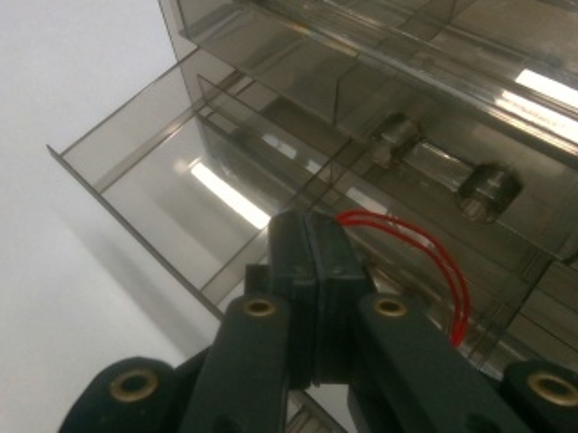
the depth at pixel (130, 73)? Measure in inches. Round it.
=> 10 inches
the depth at pixel (116, 356)? Measure in inches. Round it.
=> 6 inches
the depth at pixel (51, 390)? Measure in inches. Round it.
=> 6 inches
